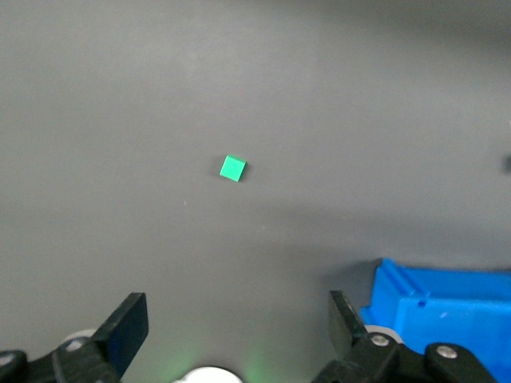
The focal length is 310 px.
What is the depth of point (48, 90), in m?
0.555
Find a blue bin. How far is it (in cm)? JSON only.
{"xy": [426, 314], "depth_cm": 64.0}
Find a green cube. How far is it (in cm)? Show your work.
Location: (233, 167)
Endpoints: (228, 178), (236, 158)
Size in pixels = √((236 − 228)² + (178 − 158)²) = 22 px
Actual size ≈ 3.8 cm
Depth = focal length × actual size ÷ size in pixels = 310 × 3.8 ÷ 22 = 53.5 cm
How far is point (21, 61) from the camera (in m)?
0.543
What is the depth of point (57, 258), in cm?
63.6
